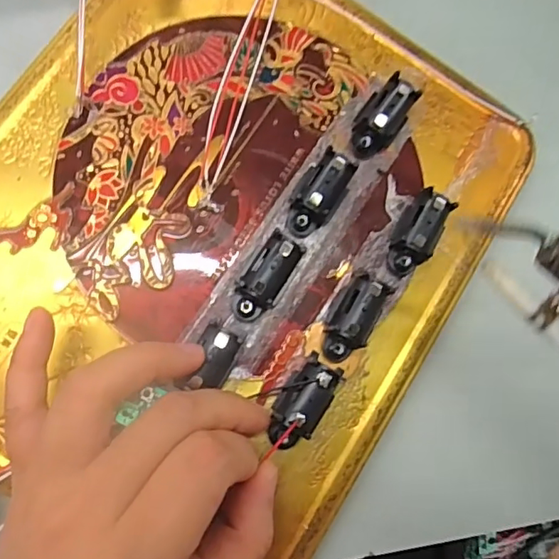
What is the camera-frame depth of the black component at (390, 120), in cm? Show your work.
Opposite edges: (410, 83), (354, 155)
True size across the line of sight ≈ 3.7 cm
Size in the image = √((410 − 354)² + (155 − 83)²) = 91 px
Focal length ≈ 550 px
Depth = focal length × true size / size in the image = 550 × 3.7 / 91 = 22.4 cm
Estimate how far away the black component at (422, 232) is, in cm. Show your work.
Opposite edges: (438, 193), (395, 276)
True size across the line of sight ≈ 3.7 cm
Size in the image = √((438 − 395)² + (276 − 193)²) = 93 px
Depth = focal length × true size / size in the image = 550 × 3.7 / 93 = 21.9 cm
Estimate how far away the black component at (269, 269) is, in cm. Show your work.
Opposite edges: (293, 241), (237, 317)
True size across the line of sight ≈ 3.6 cm
Size in the image = √((293 − 237)² + (317 − 241)²) = 94 px
Depth = focal length × true size / size in the image = 550 × 3.6 / 94 = 21.1 cm
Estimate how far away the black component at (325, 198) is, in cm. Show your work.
Opposite edges: (344, 156), (292, 234)
True size across the line of sight ≈ 3.7 cm
Size in the image = √((344 − 292)² + (234 − 156)²) = 94 px
Depth = focal length × true size / size in the image = 550 × 3.7 / 94 = 21.6 cm
